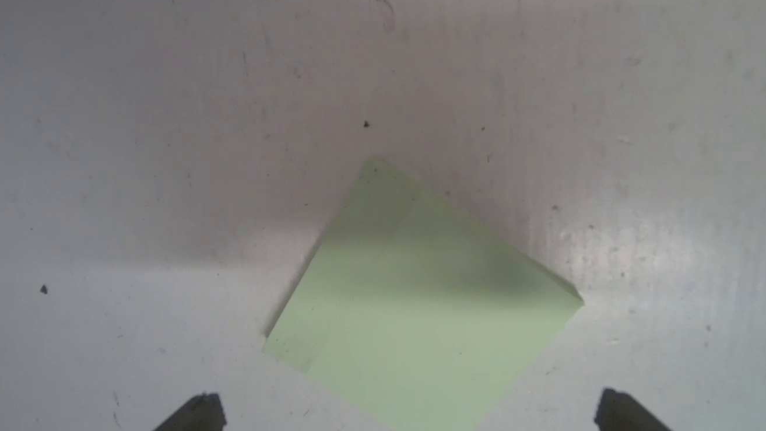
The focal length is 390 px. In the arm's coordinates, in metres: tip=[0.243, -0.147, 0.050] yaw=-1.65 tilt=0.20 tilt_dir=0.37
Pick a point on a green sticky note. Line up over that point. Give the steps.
Green sticky note: at (419, 315)
Going straight down, the gripper lands at: (395, 296)
Gap right in the picture ~ 0.009 m
Gap up in the picture ~ -0.006 m
Picture right, in the arm's axes = (cos(yaw), sin(yaw)) = (cos(-1.65), sin(-1.65)) = (-0.079, -0.997)
Picture up, in the arm's axes = (-sin(yaw), cos(yaw)) = (0.997, -0.079)
Move = gap right * picture right + gap up * picture up = 0.009 * (-0.079, -0.997) + (-0.006) * (0.997, -0.079) = (-0.007, -0.008) m
Target = tip + move = (0.243, -0.147) + (-0.007, -0.008) = (0.236, -0.155) m
Distance to move = sqrt((-0.007)**2 + (-0.008)**2) = 0.011 m
Lined up before moving (within 0.02 m)? 0.011 < 0.02, so yes
